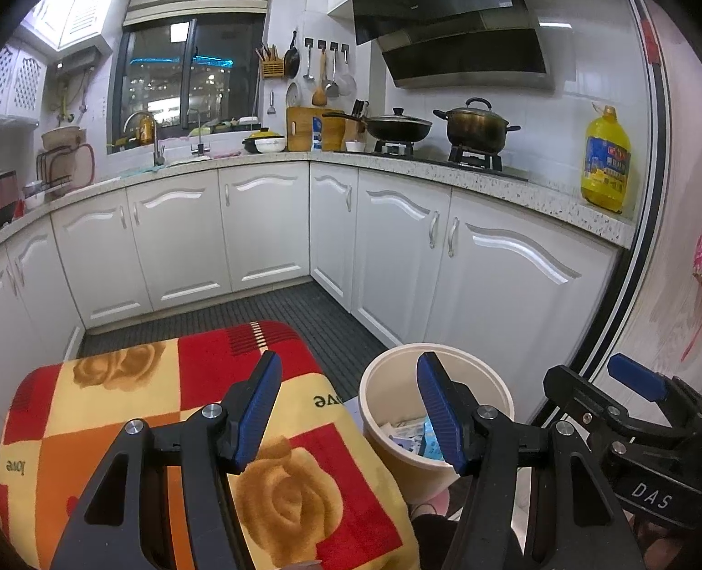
**Question:** So how far away from us is the cream round bin near (489, 380) in this picture (millimeters)?
**Answer:** ~452 mm

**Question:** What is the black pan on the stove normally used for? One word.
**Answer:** Frying

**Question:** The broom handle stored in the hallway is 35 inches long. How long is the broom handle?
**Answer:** The broom handle is 35 inches long.

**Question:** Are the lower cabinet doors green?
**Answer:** No, the lower cabinet doors are white.

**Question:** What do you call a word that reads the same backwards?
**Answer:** A palindrome

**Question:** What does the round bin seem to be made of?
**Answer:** Cream-coloured plastic

**Question:** how far away is the dark slatted floor mat near (271, 312) from the camera in this shot
(Unit: millimeters)
**Answer:** ~1370 mm

**Question:** How much distance separates the camera from pixel (126, 325) (millimeters)?
**Answer:** ~1129 mm

**Question:** depth of pixel (240, 485)
(Unit: millimeters)
**Answer:** ~206 mm

